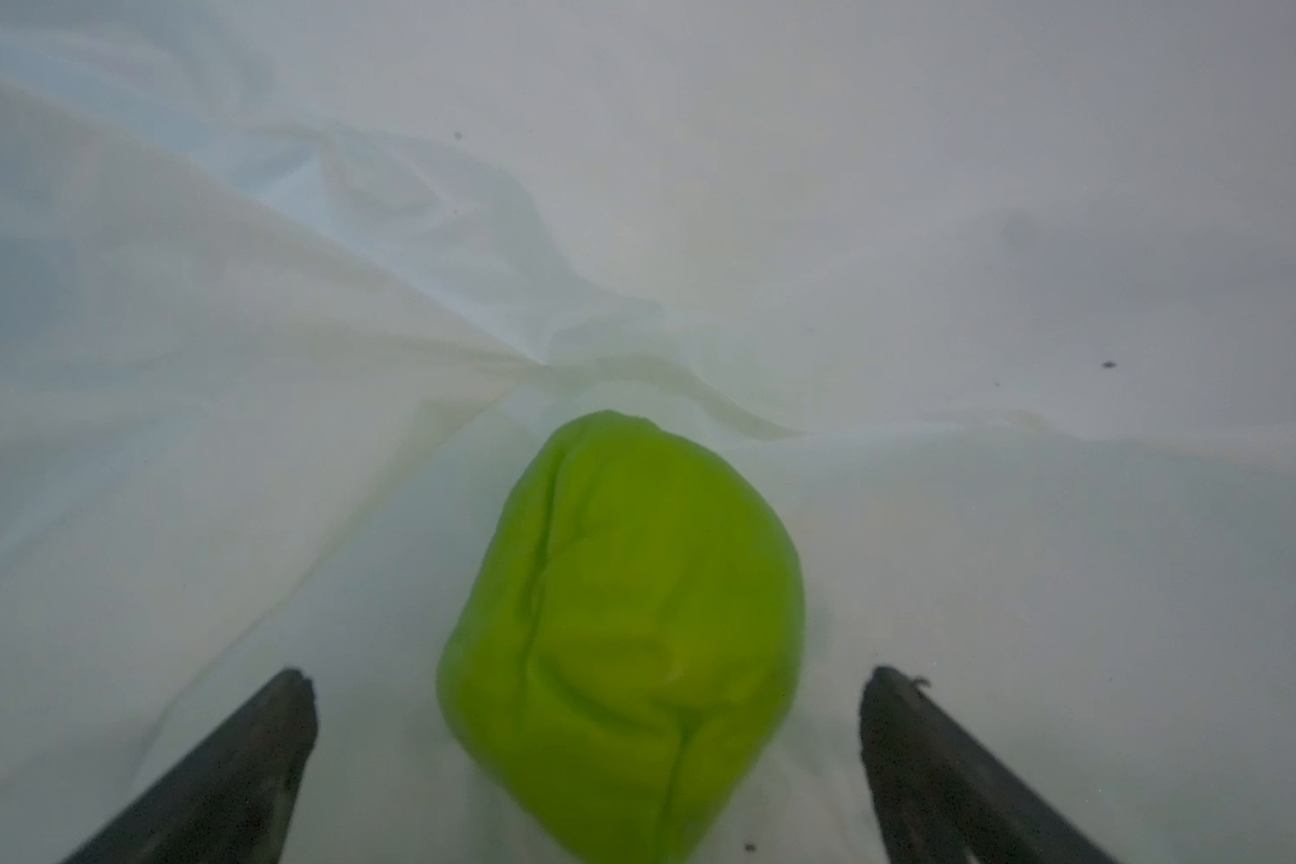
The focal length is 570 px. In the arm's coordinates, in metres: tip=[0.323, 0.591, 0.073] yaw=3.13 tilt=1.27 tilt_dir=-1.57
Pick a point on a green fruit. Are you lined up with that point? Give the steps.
Green fruit: at (661, 673)
Spot straight below the gripper: (583, 785)
Offset right in the image ≈ 0.014 m
Offset up in the image ≈ 0.001 m
Image right, in the arm's axes = (cos(yaw), sin(yaw)) = (cos(3.13), sin(3.13)) = (-1.000, 0.012)
Image up, in the arm's axes = (-sin(yaw), cos(yaw)) = (-0.012, -1.000)
Move = offset right × image right + offset up × image up = 0.014 × (-1.000, 0.012) + 0.001 × (-0.012, -1.000) = (-0.014, -0.001) m
New position = tip + move = (0.323, 0.591) + (-0.014, -0.001) = (0.309, 0.590) m
Length of the move = √((-0.014)² + (-0.001)²) = 0.014 m
Lined up (within 0.02 m)? 0.014 < 0.02, so yes
